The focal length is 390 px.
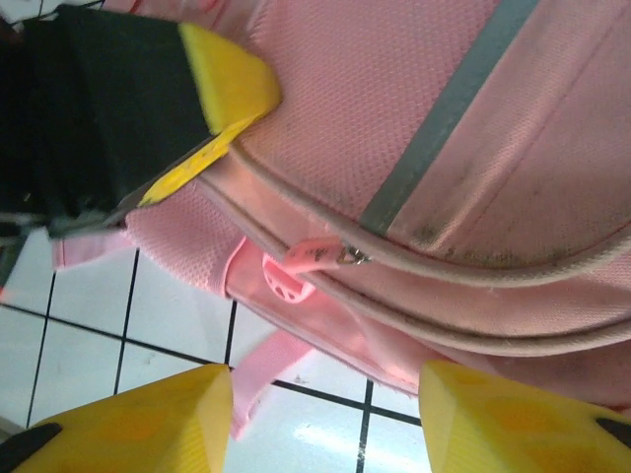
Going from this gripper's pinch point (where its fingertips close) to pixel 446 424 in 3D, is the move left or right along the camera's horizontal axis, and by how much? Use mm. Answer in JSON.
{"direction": "right", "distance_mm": 23}

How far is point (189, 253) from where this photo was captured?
0.689ft

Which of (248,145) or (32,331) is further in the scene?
(32,331)

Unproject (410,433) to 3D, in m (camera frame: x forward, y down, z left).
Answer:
(0.209, 0.104, -0.052)

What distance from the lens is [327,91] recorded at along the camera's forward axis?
0.131 m

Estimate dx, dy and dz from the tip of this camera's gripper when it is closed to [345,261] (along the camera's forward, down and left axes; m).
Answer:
(0.033, -0.028, -0.008)

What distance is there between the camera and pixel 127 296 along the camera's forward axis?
1.011 ft

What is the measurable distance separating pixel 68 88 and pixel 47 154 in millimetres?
21

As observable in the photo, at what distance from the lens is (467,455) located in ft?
0.212

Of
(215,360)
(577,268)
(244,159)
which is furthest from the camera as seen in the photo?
(215,360)

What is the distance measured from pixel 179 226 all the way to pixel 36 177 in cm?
9.7

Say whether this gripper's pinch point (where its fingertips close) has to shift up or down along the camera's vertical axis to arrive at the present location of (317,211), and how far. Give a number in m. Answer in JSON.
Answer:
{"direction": "up", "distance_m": 0.044}

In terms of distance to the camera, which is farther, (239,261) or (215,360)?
(215,360)

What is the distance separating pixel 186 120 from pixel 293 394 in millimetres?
181

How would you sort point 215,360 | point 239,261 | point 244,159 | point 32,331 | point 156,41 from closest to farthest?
1. point 156,41
2. point 244,159
3. point 239,261
4. point 215,360
5. point 32,331

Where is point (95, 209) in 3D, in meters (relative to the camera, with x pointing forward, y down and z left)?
(0.119, -0.010, 0.068)

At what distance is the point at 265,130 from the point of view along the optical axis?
0.459 feet

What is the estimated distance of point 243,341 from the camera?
0.852 ft

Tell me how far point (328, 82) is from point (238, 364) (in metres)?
0.195

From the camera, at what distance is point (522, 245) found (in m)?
0.104

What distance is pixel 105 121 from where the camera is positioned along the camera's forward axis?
0.115 metres

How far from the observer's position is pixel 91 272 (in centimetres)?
32.9

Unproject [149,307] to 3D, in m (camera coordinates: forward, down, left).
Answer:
(0.297, 0.052, 0.127)

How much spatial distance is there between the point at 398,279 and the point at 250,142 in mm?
72

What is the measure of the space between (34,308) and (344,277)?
1.157 ft

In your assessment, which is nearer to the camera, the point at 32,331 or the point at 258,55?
the point at 258,55

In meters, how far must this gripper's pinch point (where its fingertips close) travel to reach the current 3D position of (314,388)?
0.153
